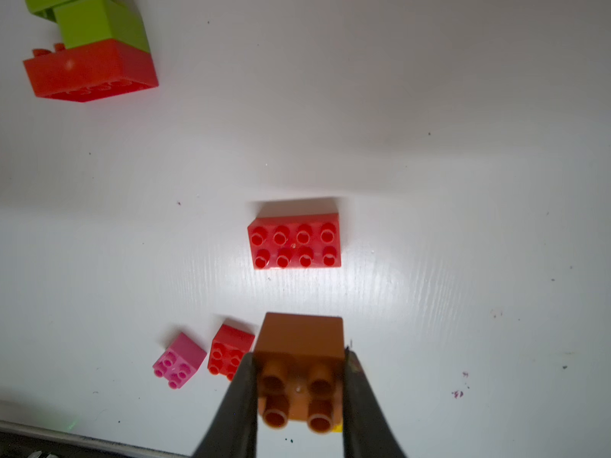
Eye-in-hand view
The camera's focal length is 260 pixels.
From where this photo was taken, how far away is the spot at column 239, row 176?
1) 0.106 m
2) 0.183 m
2
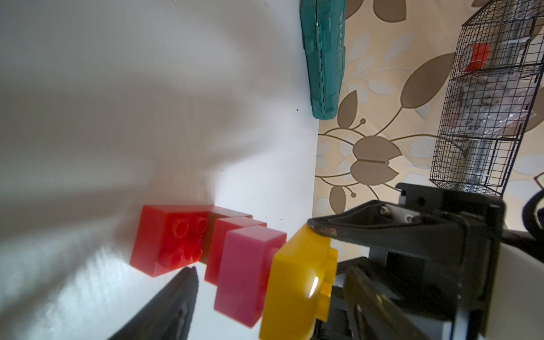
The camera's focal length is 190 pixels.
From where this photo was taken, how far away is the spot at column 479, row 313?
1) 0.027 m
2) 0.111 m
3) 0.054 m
2
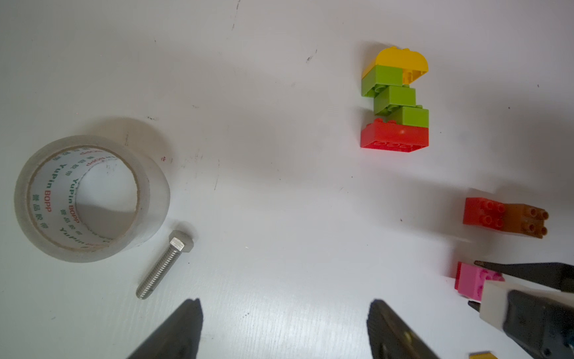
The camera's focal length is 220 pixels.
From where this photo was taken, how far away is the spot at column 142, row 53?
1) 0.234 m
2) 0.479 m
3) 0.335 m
1
